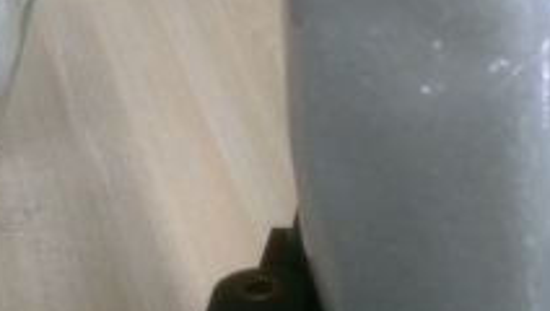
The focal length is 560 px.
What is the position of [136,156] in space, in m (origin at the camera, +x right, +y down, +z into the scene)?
(-0.051, 0.001, 0.223)

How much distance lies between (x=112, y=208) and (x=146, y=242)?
0.65 inches

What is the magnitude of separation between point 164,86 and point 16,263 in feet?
0.35

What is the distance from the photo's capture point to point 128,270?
18.8 cm

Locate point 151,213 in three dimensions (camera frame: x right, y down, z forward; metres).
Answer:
(-0.042, 0.021, 0.207)

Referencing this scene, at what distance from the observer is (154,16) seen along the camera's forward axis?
0.946 feet

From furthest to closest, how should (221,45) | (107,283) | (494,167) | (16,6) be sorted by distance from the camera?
(221,45), (107,283), (16,6), (494,167)

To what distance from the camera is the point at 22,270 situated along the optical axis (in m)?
0.17

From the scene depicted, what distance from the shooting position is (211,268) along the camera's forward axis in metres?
0.20

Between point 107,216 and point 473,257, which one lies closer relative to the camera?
point 473,257

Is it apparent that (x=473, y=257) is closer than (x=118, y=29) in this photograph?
Yes

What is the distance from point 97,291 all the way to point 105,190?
1.53 inches

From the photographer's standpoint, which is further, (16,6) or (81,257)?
(81,257)

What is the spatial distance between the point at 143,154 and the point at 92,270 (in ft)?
0.18

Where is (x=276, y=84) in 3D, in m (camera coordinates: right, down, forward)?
(0.002, -0.037, 0.295)

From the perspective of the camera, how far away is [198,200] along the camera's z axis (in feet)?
0.72

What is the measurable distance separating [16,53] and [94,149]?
0.06m

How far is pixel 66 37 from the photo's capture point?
0.25 meters

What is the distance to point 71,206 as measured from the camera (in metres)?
0.20

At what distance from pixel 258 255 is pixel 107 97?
0.09 m

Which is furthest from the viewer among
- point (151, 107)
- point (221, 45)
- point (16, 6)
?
point (221, 45)

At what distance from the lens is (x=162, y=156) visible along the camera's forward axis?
0.23 metres

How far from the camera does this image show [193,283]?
7.68 inches
